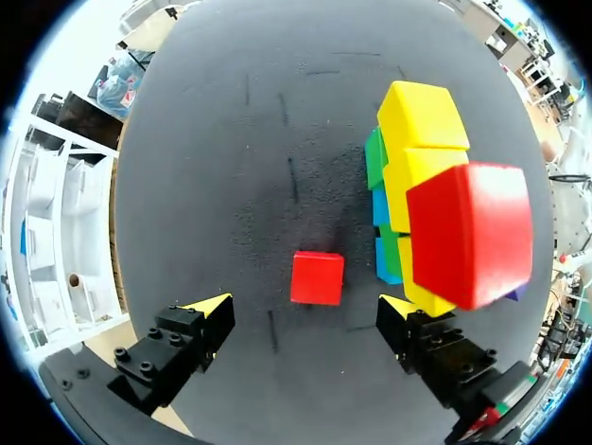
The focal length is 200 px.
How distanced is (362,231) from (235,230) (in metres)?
0.099

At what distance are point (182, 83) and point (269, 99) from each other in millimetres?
128

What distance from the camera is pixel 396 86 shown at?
0.193 feet

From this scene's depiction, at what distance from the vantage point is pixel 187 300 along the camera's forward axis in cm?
15.3

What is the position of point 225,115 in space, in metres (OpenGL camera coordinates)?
(-0.067, 0.100, -0.159)

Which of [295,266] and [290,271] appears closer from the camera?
[295,266]

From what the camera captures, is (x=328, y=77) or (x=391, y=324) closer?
(x=391, y=324)

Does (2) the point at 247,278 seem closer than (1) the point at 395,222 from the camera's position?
No

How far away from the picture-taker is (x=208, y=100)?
16.2 cm

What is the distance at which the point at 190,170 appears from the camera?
6.24 inches

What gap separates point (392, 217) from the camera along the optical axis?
0.081m

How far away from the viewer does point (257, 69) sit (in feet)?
0.525

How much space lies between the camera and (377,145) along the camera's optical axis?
3.82 inches

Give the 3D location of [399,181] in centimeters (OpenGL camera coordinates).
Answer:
(4.1, 1.6, -7.0)

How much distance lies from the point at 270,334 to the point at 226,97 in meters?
0.221

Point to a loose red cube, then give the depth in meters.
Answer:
(316, 278), 0.117 meters

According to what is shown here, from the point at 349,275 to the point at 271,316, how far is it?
70mm

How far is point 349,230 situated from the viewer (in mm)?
145
